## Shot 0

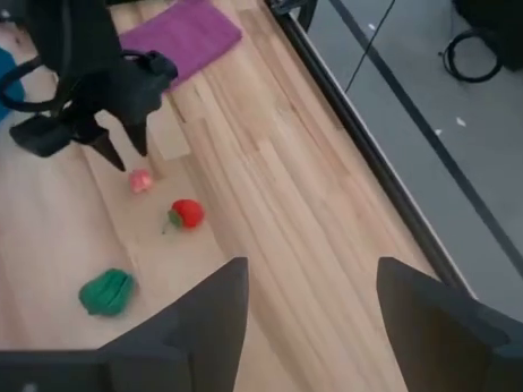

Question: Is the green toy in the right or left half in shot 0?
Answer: Left

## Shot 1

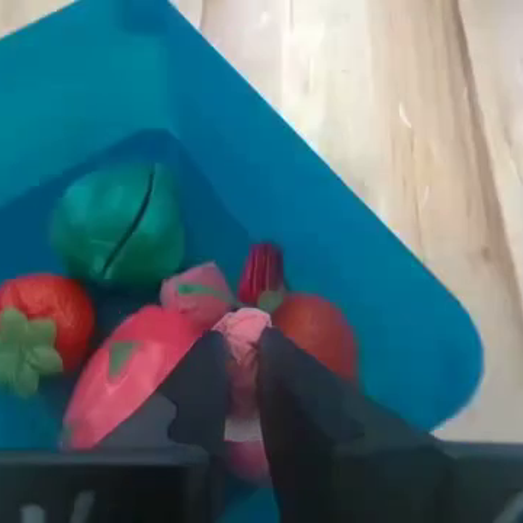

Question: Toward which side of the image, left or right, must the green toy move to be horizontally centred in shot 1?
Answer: Right

